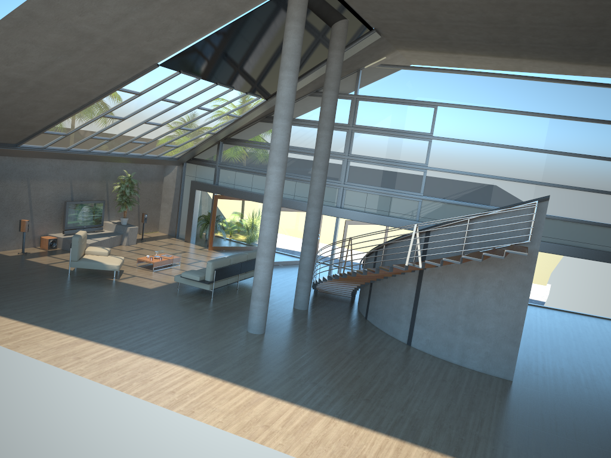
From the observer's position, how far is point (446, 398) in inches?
357

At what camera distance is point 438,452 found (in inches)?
286

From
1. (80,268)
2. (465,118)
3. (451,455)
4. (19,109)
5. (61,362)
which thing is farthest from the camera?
(465,118)

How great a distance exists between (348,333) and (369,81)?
8061mm

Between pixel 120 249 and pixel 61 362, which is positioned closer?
pixel 61 362

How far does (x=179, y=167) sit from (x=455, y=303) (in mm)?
12722

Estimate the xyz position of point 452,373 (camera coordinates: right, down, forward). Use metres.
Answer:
(2.84, 2.79, 10.22)

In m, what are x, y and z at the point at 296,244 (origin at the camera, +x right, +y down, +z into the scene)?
(-0.30, 0.52, 18.08)

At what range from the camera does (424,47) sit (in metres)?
14.6

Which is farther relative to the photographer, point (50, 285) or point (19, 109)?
point (50, 285)

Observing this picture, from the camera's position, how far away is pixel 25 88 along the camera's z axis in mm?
10545

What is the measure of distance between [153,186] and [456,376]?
45.6ft

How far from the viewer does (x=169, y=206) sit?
20.4 metres

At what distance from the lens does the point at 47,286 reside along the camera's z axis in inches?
478

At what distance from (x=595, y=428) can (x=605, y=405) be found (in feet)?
4.02

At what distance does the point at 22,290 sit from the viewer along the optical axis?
11662 mm

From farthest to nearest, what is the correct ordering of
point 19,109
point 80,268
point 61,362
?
1. point 80,268
2. point 19,109
3. point 61,362

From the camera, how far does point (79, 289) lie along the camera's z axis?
12.2 meters

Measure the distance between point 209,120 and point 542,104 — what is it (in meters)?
9.57

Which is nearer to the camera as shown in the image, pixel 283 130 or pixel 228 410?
pixel 228 410

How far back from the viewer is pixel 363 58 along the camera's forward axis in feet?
49.9

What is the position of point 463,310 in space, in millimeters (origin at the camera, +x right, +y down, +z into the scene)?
(3165, 1645, 10611)

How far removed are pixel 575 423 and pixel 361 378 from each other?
358 centimetres
